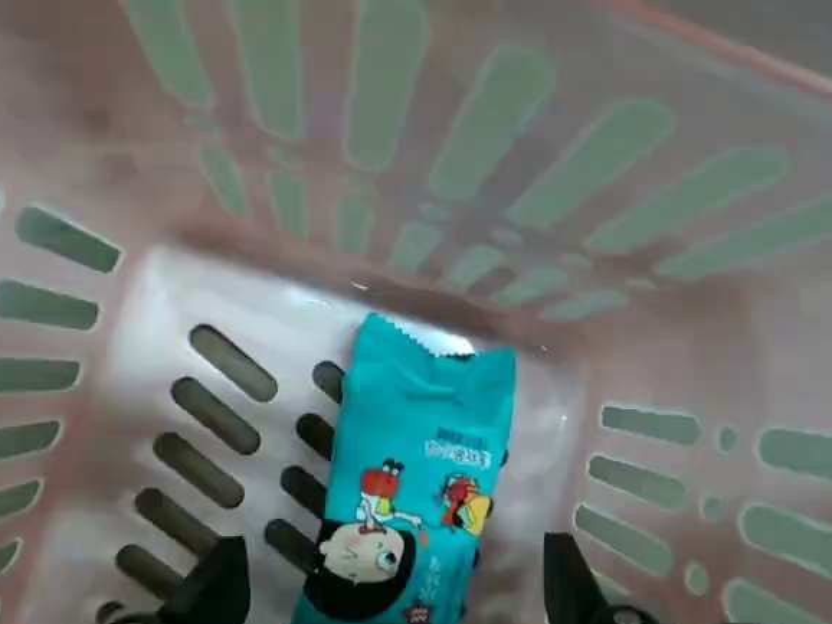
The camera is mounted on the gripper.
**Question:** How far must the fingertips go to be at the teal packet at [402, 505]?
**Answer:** Approximately 1.2 cm

